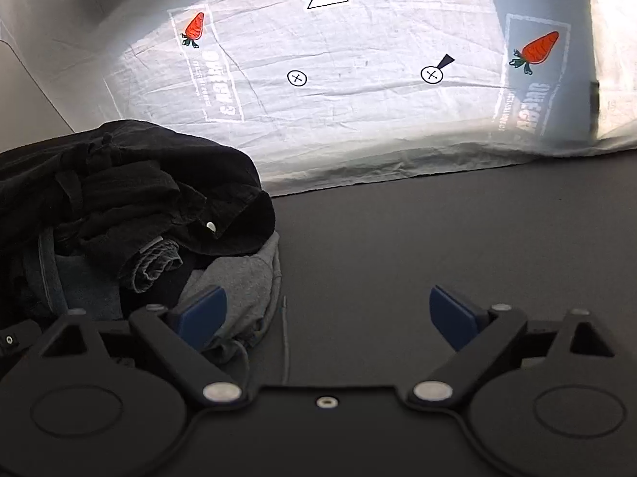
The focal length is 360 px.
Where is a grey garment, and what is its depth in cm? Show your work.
Position in the image: (251, 279)
Edges: (222, 256), (264, 334)
Size in pixels = sqrt((264 - 222)^2 + (334 - 256)^2) = 89 px
Actual size: about 11.6 cm
Distance = focal length * actual size / size in pixels = 360 * 11.6 / 89 = 46.9 cm
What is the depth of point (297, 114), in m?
0.588
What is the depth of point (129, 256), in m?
0.351
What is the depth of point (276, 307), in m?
0.465
